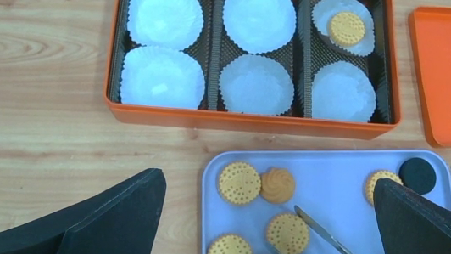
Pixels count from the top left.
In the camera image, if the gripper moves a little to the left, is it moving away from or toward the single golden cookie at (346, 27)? away from
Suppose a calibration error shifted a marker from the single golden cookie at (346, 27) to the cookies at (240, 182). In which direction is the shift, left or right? left
